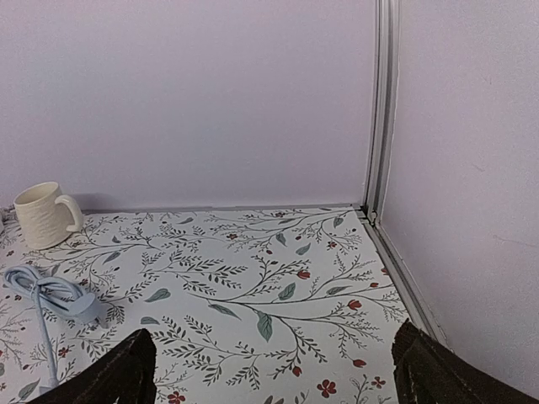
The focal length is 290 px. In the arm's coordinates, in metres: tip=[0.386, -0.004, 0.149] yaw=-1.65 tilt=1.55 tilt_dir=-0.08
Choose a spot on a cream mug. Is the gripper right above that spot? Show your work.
Cream mug: at (42, 215)
Where the gripper would land: below the image
Gap right in the image ≈ -0.358 m
Gap up in the image ≈ 0.243 m
Image right, in the arm's axes = (cos(yaw), sin(yaw)) = (cos(-1.65), sin(-1.65)) = (-0.079, -0.997)
Image up, in the arm's axes = (-sin(yaw), cos(yaw)) = (0.997, -0.079)
Move = gap right · image right + gap up · image up = -0.358 · (-0.079, -0.997) + 0.243 · (0.997, -0.079) = (0.271, 0.338) m
New position = tip + move = (0.386, -0.004) + (0.271, 0.338) = (0.657, 0.334) m
Length of the move = √(0.271² + 0.338²) = 0.433 m
Lined up (within 0.02 m)? 0.433 ≥ 0.02, so no
